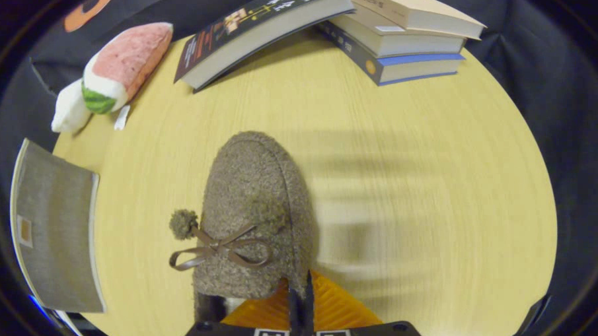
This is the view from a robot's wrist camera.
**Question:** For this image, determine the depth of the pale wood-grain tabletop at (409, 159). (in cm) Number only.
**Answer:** 19

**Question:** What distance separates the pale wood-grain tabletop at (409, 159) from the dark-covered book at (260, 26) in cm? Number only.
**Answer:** 24

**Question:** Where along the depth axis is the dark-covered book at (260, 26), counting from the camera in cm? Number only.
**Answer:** 20

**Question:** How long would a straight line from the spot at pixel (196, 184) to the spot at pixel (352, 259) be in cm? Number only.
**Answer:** 17

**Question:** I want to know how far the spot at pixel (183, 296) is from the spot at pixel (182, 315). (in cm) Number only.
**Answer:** 3

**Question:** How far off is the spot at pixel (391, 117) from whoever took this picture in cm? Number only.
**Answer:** 22

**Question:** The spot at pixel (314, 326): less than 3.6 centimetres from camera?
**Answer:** nope

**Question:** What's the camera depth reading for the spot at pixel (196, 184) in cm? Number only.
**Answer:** 20

